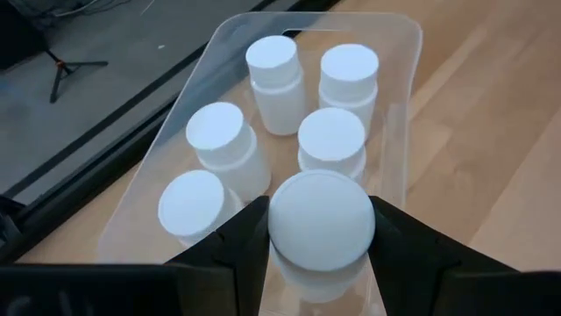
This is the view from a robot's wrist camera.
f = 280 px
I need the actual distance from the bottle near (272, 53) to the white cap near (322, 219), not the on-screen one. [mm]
~132 mm
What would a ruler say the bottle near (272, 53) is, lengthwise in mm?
~76 mm
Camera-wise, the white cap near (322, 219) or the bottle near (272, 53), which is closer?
the white cap
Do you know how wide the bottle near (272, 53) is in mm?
~35 mm
